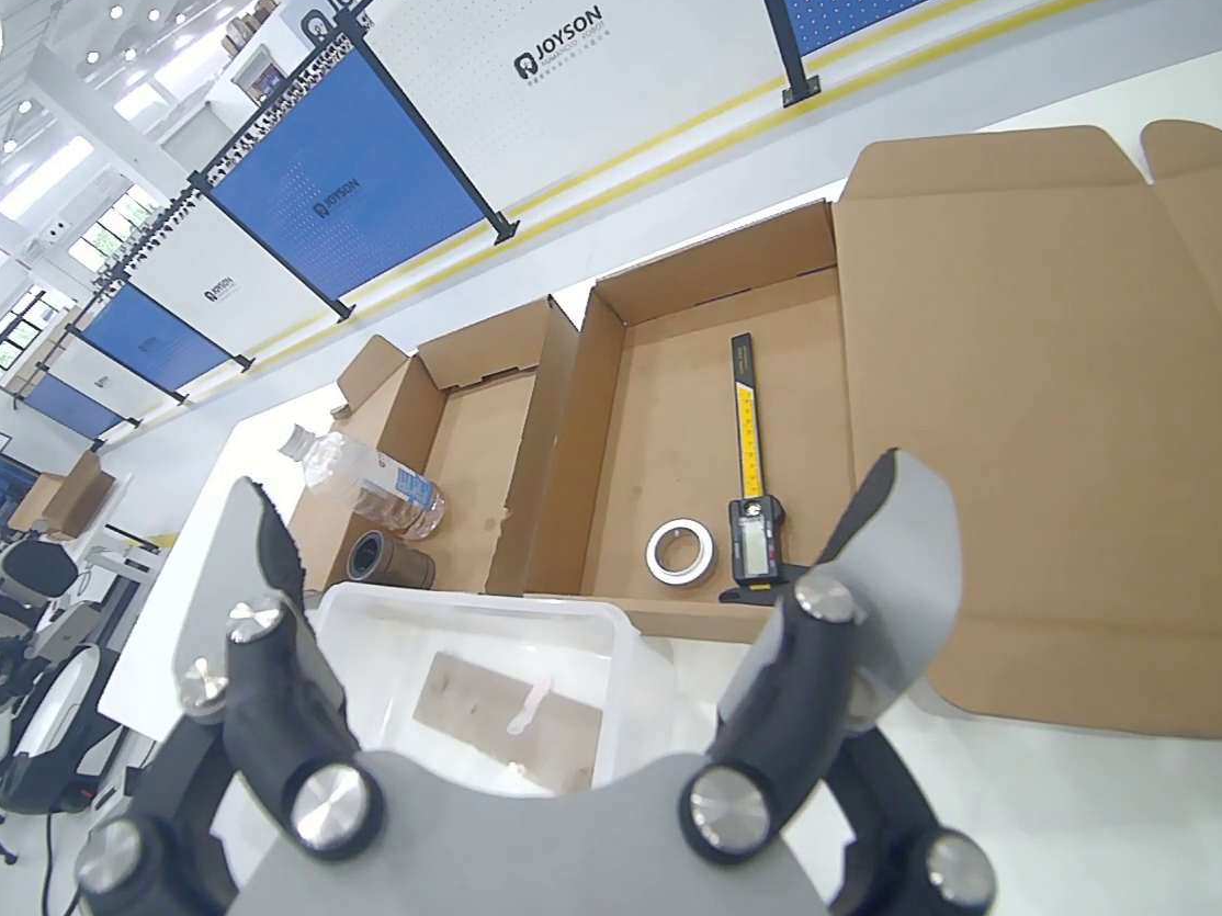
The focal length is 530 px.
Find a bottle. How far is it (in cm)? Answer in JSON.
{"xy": [344, 471], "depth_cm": 48.2}
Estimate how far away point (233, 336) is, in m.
4.312
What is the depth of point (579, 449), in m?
0.452
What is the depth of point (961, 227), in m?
0.335
